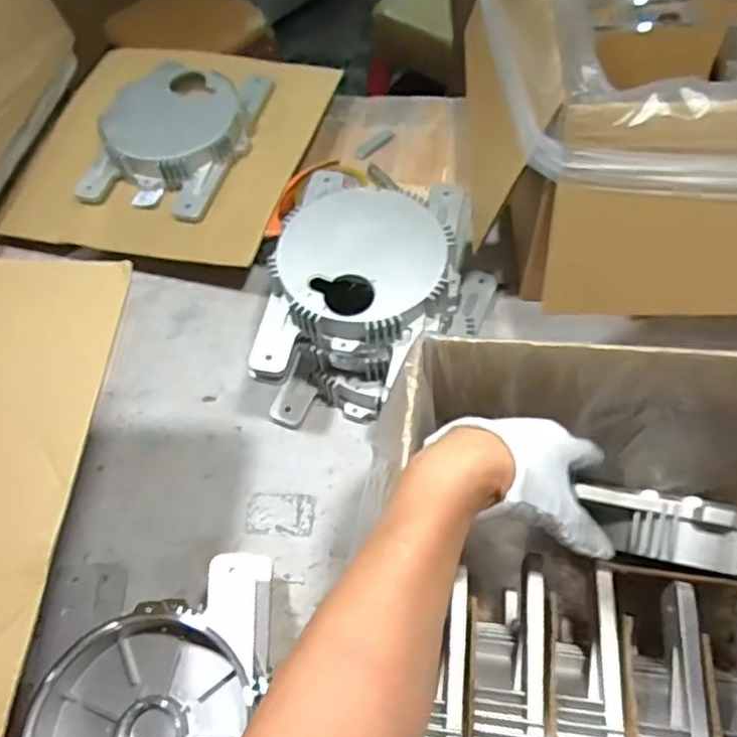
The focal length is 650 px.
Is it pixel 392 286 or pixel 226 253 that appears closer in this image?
pixel 392 286

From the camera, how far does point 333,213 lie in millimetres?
697

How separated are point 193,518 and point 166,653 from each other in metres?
0.152

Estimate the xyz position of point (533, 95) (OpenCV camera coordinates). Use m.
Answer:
(0.155, -0.256, 0.613)

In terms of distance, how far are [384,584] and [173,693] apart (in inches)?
13.45

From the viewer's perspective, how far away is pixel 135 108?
2.856ft

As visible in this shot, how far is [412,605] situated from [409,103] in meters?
0.866

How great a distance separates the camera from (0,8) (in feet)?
2.818

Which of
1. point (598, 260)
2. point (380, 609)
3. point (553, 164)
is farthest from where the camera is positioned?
point (598, 260)

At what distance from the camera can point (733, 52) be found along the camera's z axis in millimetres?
736

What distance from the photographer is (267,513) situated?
0.672 meters

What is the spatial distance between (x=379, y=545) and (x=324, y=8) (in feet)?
6.764

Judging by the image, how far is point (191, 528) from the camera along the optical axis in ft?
2.210

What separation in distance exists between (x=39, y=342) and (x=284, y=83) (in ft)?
1.632

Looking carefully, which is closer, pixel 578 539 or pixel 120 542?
pixel 578 539

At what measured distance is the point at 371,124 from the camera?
971mm

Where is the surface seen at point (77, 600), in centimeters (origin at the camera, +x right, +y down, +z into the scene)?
(-25.5, 20.3, 56.1)

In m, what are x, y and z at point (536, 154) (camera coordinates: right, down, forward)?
(0.154, -0.196, 0.598)

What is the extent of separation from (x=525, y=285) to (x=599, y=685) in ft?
1.567

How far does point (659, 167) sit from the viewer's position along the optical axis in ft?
1.873

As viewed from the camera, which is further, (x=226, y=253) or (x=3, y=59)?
(x=3, y=59)

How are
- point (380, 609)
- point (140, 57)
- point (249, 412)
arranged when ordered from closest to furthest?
point (380, 609)
point (249, 412)
point (140, 57)

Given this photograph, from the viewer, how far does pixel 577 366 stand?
437 mm
